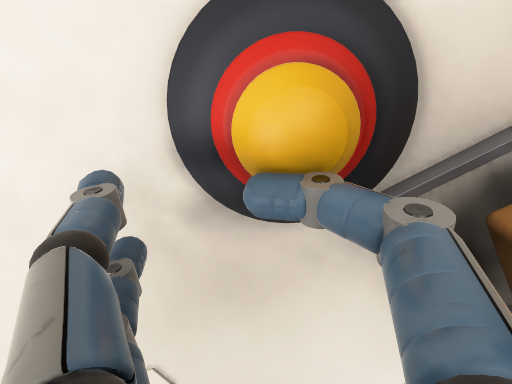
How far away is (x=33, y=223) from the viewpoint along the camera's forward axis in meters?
0.188

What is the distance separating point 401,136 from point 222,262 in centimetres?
13.5

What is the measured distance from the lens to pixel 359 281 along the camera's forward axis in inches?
7.91

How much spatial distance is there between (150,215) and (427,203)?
6.13 inches

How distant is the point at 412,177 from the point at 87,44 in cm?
18.7

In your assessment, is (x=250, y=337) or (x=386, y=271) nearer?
(x=386, y=271)

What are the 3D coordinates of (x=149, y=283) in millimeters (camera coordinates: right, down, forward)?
(-78, 67, 208)

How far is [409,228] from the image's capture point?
0.070 metres

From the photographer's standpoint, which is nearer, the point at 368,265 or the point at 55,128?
the point at 55,128

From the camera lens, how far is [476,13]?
130 millimetres

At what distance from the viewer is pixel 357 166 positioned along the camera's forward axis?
14.3 cm

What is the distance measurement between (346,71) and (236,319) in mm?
191

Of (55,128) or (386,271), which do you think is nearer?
(386,271)

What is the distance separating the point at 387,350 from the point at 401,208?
8.19 inches

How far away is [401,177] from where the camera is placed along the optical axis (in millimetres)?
166

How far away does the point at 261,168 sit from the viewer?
11.2cm

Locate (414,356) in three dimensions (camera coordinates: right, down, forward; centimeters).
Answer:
(2.6, 2.7, 4.6)

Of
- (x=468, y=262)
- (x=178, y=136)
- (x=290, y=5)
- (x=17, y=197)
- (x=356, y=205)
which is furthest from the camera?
(x=17, y=197)

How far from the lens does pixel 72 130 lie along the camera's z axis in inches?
6.30

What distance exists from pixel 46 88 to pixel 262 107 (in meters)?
0.126

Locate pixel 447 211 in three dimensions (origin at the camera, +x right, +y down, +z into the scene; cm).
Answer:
(5.1, 0.5, 7.6)

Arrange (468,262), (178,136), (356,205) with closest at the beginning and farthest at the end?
(468,262), (356,205), (178,136)

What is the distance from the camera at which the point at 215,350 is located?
238 mm
